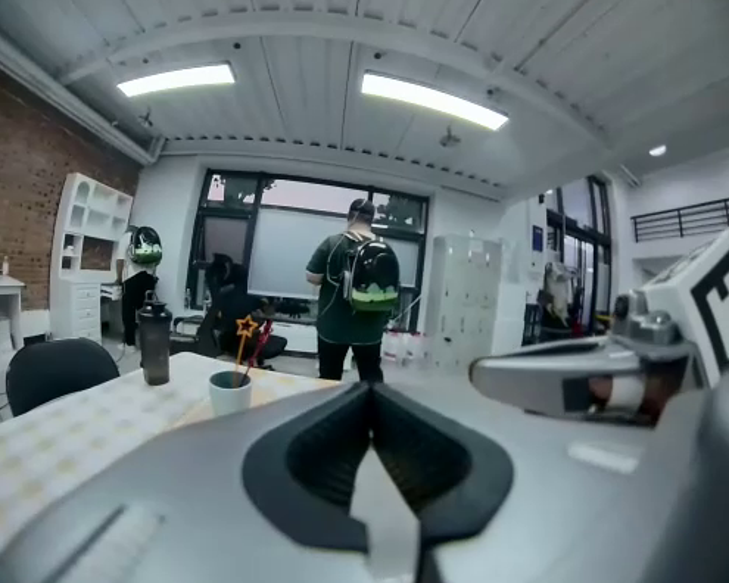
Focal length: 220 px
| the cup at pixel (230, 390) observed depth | 33 cm |
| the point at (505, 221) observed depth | 340 cm |
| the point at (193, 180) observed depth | 250 cm |
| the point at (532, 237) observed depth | 353 cm |
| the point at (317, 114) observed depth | 201 cm |
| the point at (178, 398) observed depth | 41 cm |
